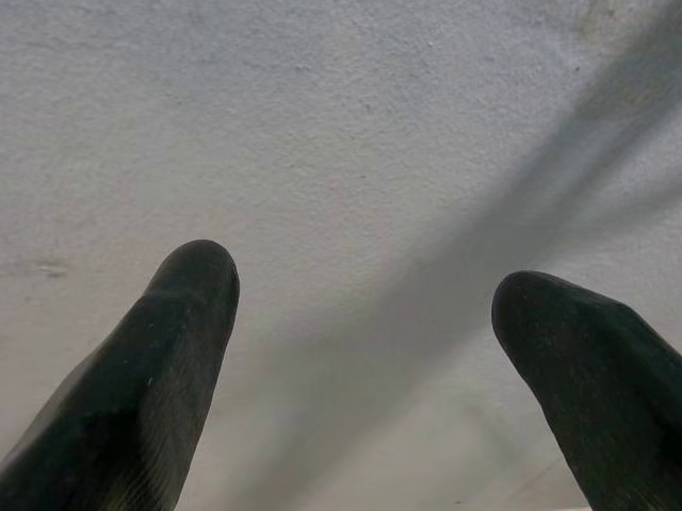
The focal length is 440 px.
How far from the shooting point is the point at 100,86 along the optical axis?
0.491ft

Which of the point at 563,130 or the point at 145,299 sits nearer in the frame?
the point at 145,299

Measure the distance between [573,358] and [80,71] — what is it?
0.548 ft

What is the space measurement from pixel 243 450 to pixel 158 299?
1.089 ft

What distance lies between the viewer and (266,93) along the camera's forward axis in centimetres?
16.0

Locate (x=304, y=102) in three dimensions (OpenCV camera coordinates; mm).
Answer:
(-15, -57, 165)

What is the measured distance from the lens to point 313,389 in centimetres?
30.9

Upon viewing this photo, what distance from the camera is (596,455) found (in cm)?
7.0

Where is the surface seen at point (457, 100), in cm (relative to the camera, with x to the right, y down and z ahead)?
(4.6, -6.1, 17.3)

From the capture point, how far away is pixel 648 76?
0.581 ft

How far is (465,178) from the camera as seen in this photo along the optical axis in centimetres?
20.0

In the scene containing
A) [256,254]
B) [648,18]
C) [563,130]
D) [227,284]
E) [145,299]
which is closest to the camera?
[145,299]

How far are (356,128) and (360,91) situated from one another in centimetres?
1.5

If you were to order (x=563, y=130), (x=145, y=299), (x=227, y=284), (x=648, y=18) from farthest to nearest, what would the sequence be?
(x=563, y=130) → (x=648, y=18) → (x=227, y=284) → (x=145, y=299)

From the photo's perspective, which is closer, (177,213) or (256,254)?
(177,213)

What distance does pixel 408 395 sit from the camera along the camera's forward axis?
33.7 cm

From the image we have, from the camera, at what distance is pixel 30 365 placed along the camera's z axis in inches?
9.69

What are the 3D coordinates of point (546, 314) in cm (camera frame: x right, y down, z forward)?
(4.0, 1.2, 8.5)

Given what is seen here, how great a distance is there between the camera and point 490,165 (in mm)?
197

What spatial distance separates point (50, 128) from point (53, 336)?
0.424 feet

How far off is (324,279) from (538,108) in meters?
0.13

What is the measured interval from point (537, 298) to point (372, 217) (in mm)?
126
